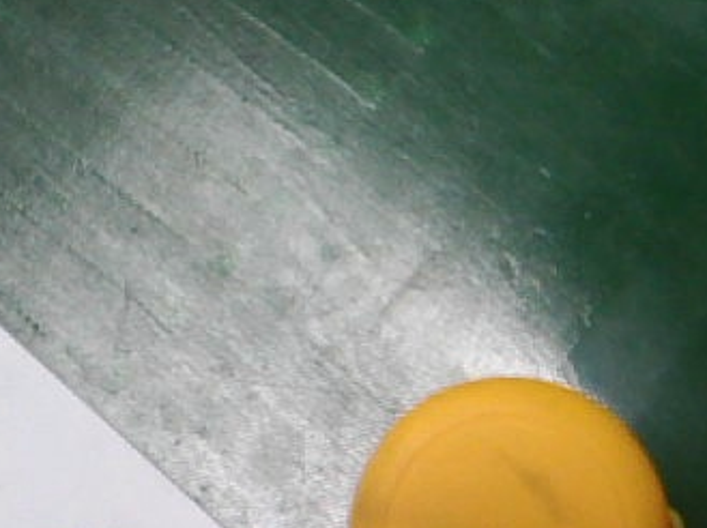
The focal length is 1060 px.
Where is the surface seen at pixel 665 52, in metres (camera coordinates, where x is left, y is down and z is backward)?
(-0.060, -0.041, -0.201)

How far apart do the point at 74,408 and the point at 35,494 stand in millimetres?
24

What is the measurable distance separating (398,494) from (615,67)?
0.116 meters

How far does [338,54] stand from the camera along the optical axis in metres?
0.216

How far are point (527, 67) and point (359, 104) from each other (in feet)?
0.111

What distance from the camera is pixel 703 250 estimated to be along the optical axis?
0.192 metres

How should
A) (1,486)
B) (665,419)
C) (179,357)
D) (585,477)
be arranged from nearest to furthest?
(585,477), (665,419), (179,357), (1,486)

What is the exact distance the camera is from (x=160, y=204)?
215 mm

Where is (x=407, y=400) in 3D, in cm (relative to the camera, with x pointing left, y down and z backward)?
(-1.0, 2.6, -19.7)

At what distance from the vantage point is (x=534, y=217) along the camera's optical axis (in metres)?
0.201

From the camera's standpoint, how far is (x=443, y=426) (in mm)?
119

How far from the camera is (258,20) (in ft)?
0.724

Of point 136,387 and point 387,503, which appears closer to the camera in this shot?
point 387,503

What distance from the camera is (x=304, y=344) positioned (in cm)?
20.3

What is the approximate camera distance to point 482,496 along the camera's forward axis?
0.376ft

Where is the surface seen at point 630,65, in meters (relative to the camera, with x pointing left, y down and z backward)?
(-0.053, -0.038, -0.203)

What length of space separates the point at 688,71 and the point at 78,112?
12.1 centimetres

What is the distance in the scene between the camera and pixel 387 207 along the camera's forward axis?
206mm

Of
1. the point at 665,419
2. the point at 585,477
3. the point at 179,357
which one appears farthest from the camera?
the point at 179,357

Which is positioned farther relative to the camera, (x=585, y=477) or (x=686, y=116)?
(x=686, y=116)

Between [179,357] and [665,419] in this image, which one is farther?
[179,357]

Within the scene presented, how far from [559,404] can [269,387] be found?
93 mm

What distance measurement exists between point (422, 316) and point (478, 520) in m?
0.088
